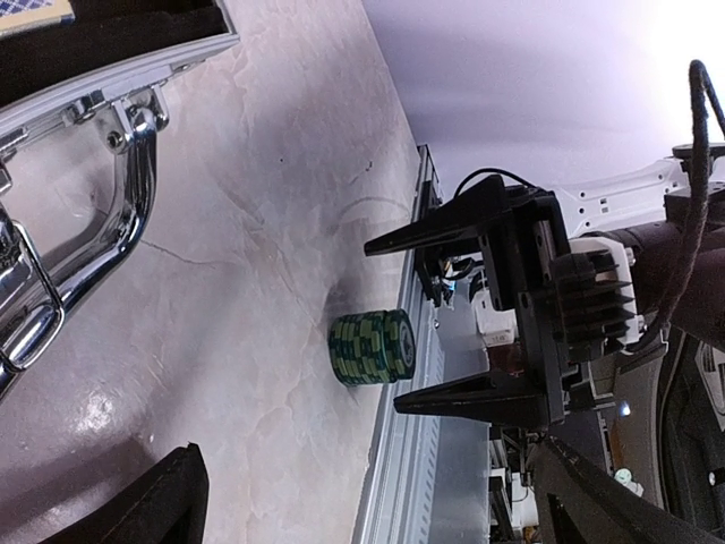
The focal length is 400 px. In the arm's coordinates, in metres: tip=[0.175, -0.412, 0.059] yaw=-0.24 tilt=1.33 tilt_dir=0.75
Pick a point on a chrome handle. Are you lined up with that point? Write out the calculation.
Chrome handle: at (67, 260)
Spot straight below the gripper: (211, 463)
Gap right in the picture ≈ -0.066 m
Gap up in the picture ≈ 0.040 m
Picture right, in the arm's axes = (cos(yaw), sin(yaw)) = (cos(-0.24), sin(-0.24)) = (0.971, -0.238)
Picture up, in the arm's axes = (-sin(yaw), cos(yaw)) = (0.238, 0.971)
Move = gap right × picture right + gap up × picture up = -0.066 × (0.971, -0.238) + 0.040 × (0.238, 0.971) = (-0.055, 0.055) m
Goal = tip + move = (0.175, -0.412) + (-0.055, 0.055) = (0.120, -0.357) m
Length of the move = √((-0.055)² + 0.055²) = 0.078 m
Lined up (within 0.02 m)? 0.078 ≥ 0.02, so no
